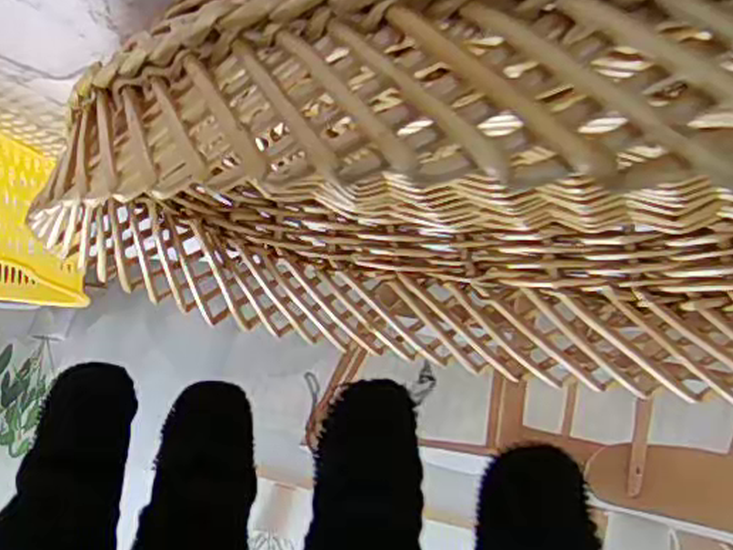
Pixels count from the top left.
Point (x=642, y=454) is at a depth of 68.4 cm.
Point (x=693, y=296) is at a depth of 31.9 cm.
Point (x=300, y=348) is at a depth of 80.5 cm.
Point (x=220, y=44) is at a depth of 17.9 cm.
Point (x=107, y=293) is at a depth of 92.5 cm.
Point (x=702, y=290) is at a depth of 31.6 cm.
